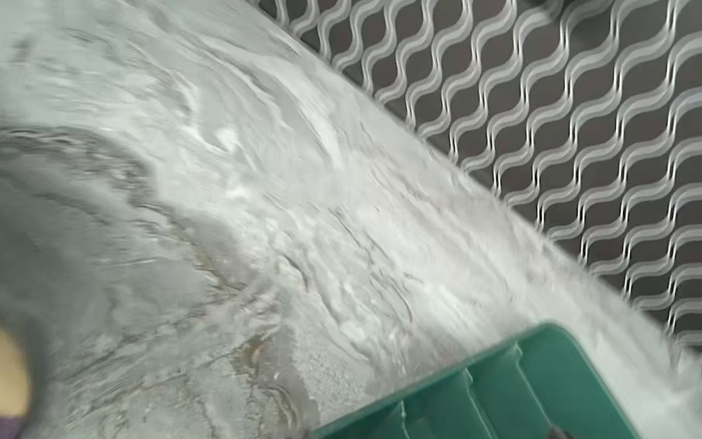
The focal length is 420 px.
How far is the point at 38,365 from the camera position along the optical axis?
0.290 meters

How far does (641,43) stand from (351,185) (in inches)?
14.39

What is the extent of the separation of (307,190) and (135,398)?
223 mm

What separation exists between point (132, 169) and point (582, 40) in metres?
0.486

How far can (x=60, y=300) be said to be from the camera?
1.035 feet

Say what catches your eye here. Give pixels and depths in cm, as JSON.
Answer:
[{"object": "green divided tray", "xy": [472, 424], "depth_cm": 28.9}]

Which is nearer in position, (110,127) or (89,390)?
(89,390)

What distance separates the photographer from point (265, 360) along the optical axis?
13.07 inches

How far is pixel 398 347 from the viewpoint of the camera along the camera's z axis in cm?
37.4

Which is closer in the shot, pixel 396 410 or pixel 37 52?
pixel 396 410

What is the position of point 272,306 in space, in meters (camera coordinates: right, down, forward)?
(-0.059, 0.066, 0.360)

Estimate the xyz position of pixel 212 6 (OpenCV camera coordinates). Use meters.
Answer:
(-0.169, -0.255, 0.584)

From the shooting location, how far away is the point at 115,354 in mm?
305

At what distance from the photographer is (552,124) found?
1.713 ft

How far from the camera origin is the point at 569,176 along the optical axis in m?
0.538

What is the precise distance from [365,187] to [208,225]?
171mm

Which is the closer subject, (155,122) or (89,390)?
(89,390)

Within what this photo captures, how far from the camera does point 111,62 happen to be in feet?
1.510
